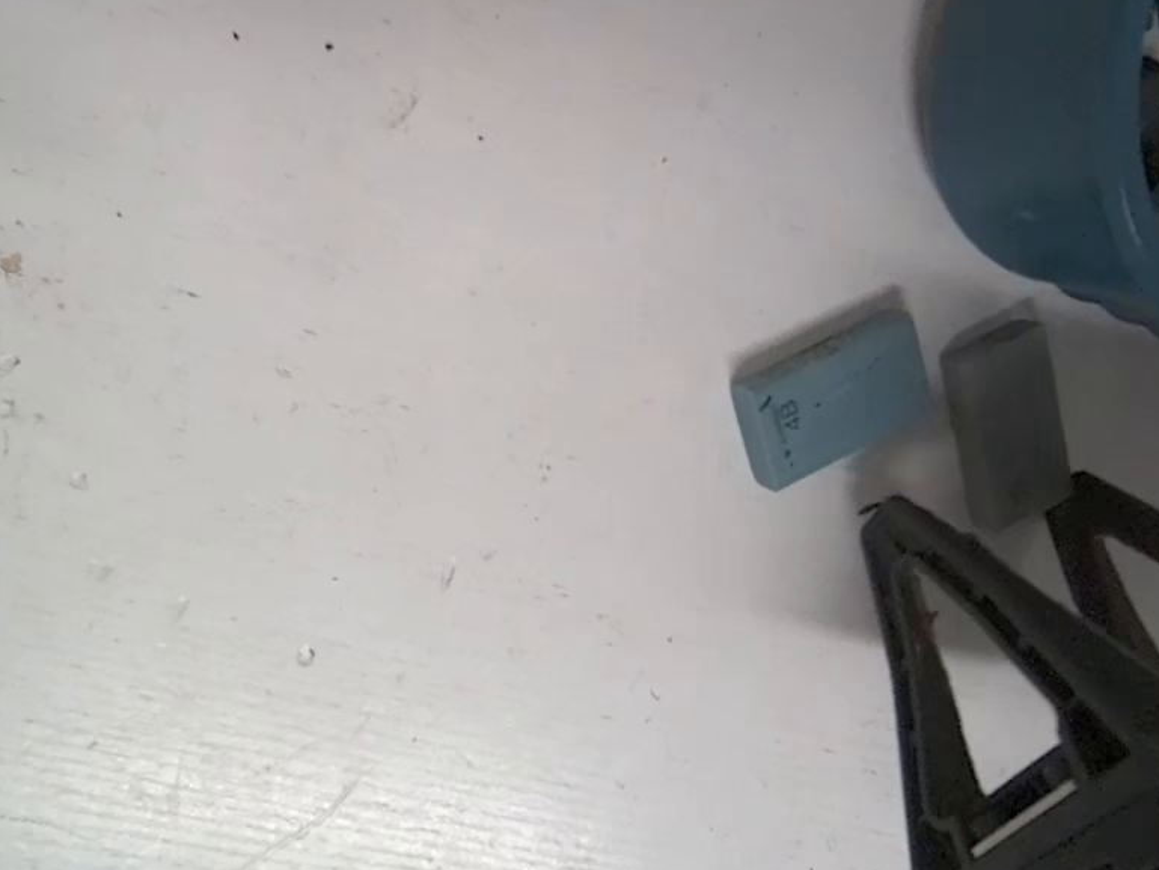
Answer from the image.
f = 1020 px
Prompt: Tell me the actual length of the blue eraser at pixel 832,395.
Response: 48 mm.

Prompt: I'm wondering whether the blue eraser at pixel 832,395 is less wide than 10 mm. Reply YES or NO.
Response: NO.

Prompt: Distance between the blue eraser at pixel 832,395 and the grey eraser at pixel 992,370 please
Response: 50 mm.

